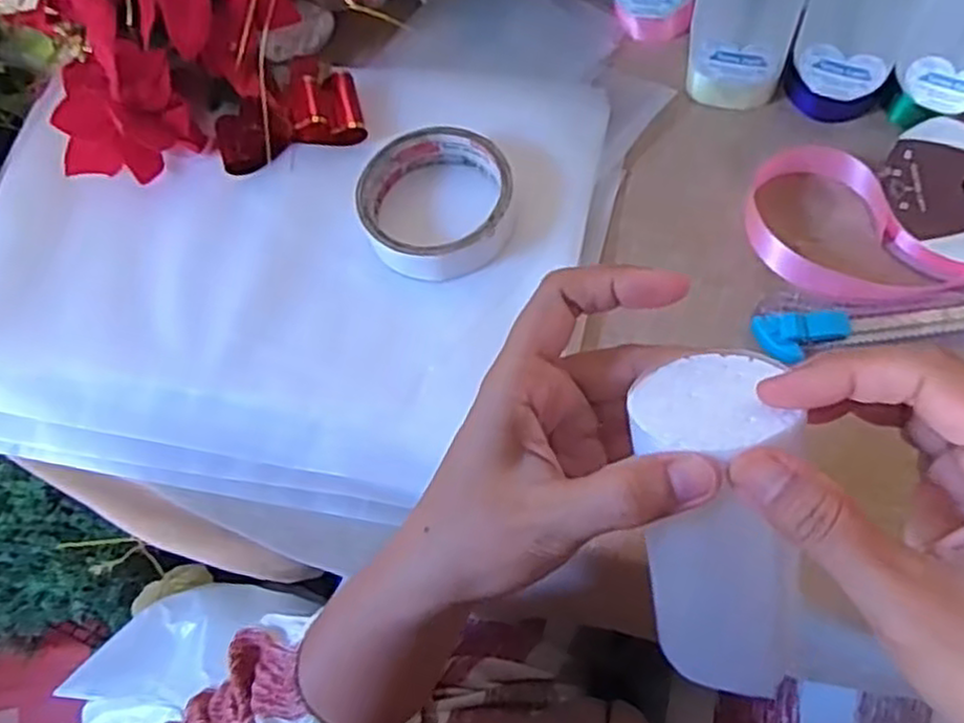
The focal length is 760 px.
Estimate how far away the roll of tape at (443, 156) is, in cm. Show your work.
Opposite edges: (354, 203), (512, 203)
Physical size ≈ 8.8 cm
Size in the image = 512 - 354 = 158 px
Depth = focal length × physical size / size in the image = 760 × 8.8 / 158 = 42.3 cm
